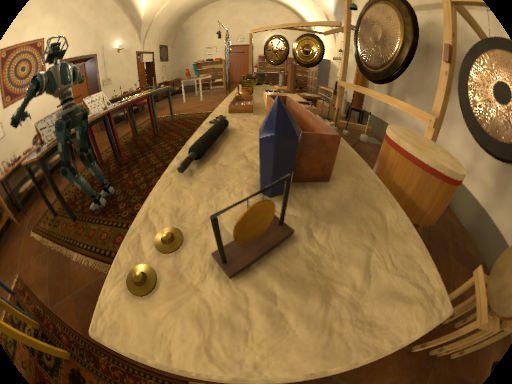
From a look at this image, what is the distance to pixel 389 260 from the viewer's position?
0.953 ft

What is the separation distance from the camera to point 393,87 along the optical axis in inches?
87.88

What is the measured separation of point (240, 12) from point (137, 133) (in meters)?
7.041

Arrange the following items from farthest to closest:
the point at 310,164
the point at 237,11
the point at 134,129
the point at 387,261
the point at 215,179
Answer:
the point at 237,11
the point at 134,129
the point at 215,179
the point at 310,164
the point at 387,261

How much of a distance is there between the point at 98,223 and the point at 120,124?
4.049m

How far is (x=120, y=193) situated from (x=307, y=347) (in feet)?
6.322

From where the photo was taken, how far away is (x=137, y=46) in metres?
3.578

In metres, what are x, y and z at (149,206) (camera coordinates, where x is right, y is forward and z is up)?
(-0.277, 0.409, -0.038)

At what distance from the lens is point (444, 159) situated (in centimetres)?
54.1

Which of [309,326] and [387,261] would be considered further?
[387,261]

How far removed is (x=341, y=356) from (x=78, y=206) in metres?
2.327

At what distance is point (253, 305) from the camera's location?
0.799 ft

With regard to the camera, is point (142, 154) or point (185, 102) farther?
point (185, 102)

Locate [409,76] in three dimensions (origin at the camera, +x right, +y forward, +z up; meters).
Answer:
(2.564, 1.748, 1.929)

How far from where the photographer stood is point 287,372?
0.156 m

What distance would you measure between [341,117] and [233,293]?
4654 millimetres

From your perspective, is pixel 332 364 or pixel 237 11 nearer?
pixel 332 364

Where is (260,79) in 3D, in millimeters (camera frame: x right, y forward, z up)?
(76, 2607, 1893)

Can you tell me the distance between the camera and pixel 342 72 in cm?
247.2

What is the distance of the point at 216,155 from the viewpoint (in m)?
0.619

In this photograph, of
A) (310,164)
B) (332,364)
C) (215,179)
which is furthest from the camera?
(215,179)

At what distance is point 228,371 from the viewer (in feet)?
0.515

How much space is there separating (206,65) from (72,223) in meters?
8.058
